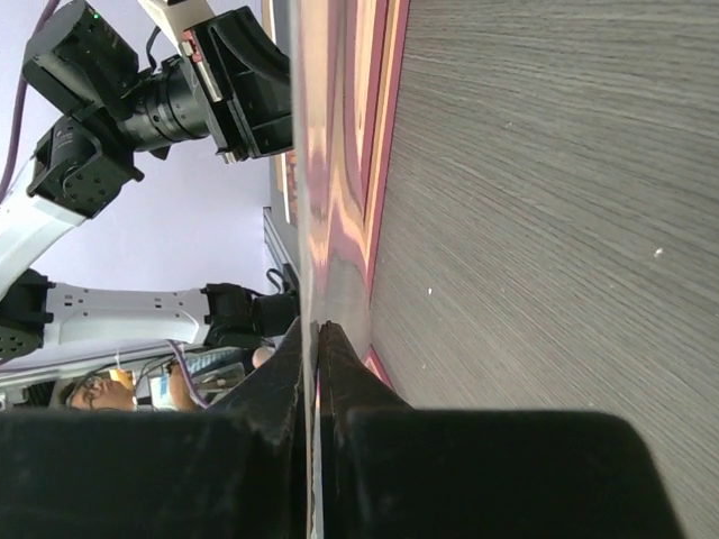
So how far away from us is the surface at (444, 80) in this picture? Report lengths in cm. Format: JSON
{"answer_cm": 27.9}
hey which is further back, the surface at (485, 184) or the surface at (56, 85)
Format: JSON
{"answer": "surface at (56, 85)"}
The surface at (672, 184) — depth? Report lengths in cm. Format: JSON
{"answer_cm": 16.1}
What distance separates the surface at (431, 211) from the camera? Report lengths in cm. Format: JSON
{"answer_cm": 31.4}
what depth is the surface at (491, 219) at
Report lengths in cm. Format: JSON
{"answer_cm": 25.5}
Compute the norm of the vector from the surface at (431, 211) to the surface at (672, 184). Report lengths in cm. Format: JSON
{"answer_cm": 16.2}
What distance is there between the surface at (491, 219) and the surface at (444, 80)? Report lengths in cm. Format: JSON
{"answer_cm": 8.7}
